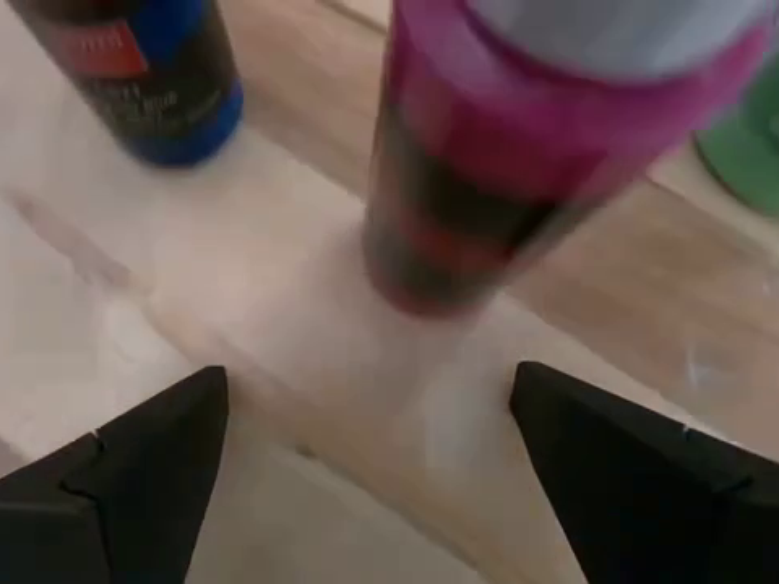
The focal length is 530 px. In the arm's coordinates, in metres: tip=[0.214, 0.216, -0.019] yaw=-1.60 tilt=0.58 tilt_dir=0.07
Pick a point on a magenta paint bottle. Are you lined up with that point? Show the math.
Magenta paint bottle: at (546, 90)
Going straight down, the gripper lands at: (384, 382)
Offset right in the picture ≈ 0.012 m
Offset up in the picture ≈ 0.020 m
Picture right, in the arm's axes = (cos(yaw), sin(yaw)) = (cos(-1.60), sin(-1.60)) = (-0.029, -1.000)
Picture up, in the arm's axes = (-sin(yaw), cos(yaw)) = (1.000, -0.029)
Move = offset right × picture right + offset up × picture up = 0.012 × (-0.029, -1.000) + 0.020 × (1.000, -0.029) = (0.020, -0.013) m
Target = tip + move = (0.214, 0.216) + (0.020, -0.013) = (0.234, 0.203) m
Length of the move = √(0.020² + (-0.013)²) = 0.024 m
Lined up (within 0.02 m)? 0.024 ≥ 0.02, so no
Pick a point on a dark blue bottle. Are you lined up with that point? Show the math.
Dark blue bottle: at (138, 49)
Going straight down, the gripper lands at: (384, 382)
Offset right in the picture ≈ -0.041 m
Offset up in the picture ≈ 0.052 m
Picture right, in the arm's axes = (cos(yaw), sin(yaw)) = (cos(-1.60), sin(-1.60)) = (-0.029, -1.000)
Picture up, in the arm's axes = (-sin(yaw), cos(yaw)) = (1.000, -0.029)
Move = offset right × picture right + offset up × picture up = -0.041 × (-0.029, -1.000) + 0.052 × (1.000, -0.029) = (0.053, 0.039) m
Target = tip + move = (0.214, 0.216) + (0.053, 0.039) = (0.267, 0.255) m
Length of the move = √(0.053² + 0.039²) = 0.066 m
Lined up (within 0.02 m)? 0.066 ≥ 0.02, so no
